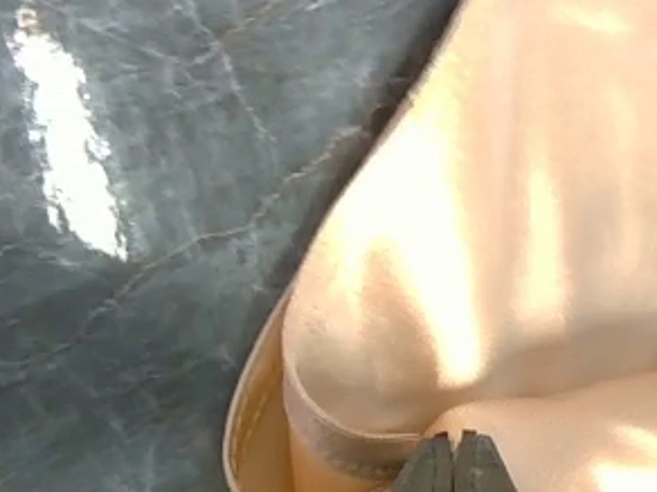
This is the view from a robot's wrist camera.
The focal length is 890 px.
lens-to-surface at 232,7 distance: 13 centimeters.
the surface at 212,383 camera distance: 14 centimeters.
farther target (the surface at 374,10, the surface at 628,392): The surface at 628,392.
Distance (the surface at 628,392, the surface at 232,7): 11 centimeters.
